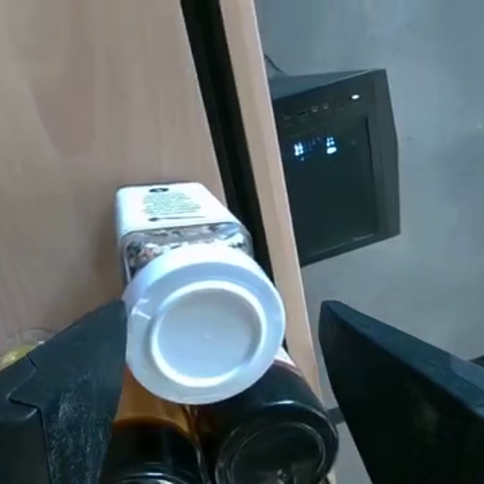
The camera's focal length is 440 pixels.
From the fingertips, the distance to the white lid at (x=207, y=321) comes to 0.005 metres.
In this camera frame, the fingers aim at the jar at (x=266, y=432) once they move down.
For alignment with the jar at (x=266, y=432), the direction of travel is right.
